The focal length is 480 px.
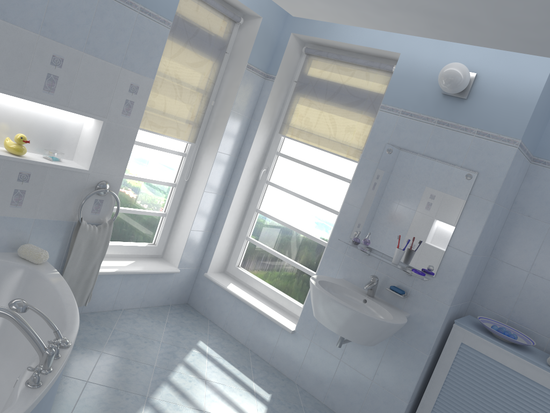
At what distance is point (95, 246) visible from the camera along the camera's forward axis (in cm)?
309

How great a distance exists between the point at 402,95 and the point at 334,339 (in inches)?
66.9

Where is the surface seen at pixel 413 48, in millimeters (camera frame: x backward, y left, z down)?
(-3141, -912, -1040)

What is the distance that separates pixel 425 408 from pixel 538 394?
2.17ft

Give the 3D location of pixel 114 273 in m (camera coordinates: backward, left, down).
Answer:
(-3.34, 1.13, 0.47)

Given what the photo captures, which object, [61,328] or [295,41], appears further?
[295,41]

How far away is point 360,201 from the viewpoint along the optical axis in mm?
3257

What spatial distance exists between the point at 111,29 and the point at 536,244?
2.93 meters

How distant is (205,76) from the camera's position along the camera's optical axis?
11.8ft

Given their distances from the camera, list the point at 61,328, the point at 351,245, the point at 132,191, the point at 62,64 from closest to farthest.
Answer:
the point at 61,328 → the point at 62,64 → the point at 351,245 → the point at 132,191

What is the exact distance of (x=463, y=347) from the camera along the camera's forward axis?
288cm

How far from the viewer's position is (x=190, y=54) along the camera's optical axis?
342 centimetres

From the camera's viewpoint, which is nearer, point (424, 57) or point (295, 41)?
point (424, 57)

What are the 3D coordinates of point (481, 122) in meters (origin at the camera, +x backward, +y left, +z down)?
(-2.85, -1.23, -0.50)

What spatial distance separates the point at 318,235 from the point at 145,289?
139 cm

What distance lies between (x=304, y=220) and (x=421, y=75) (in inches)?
53.9

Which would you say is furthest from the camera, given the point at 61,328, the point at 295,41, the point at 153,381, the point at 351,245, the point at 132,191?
the point at 295,41

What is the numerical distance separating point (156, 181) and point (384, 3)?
6.85 feet

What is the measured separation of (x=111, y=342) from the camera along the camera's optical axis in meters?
3.07

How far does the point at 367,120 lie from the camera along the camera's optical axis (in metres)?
3.48

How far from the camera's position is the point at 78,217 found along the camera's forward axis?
301 cm

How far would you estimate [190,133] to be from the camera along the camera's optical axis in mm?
3690

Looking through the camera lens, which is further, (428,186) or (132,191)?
(132,191)
